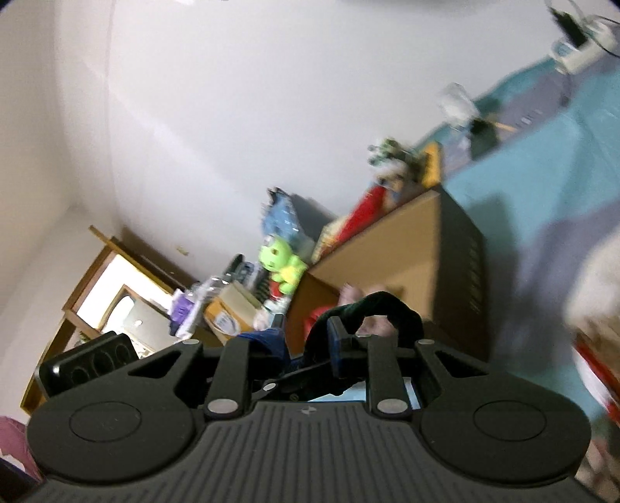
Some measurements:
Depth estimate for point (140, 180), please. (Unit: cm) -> approx. 131.1 cm
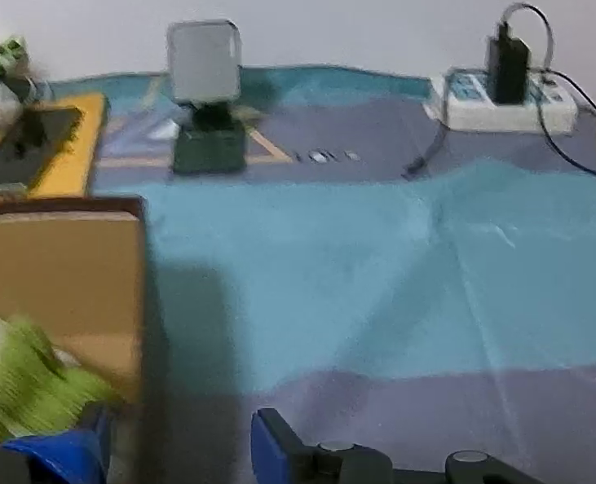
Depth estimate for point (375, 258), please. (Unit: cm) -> approx. 46.6 cm
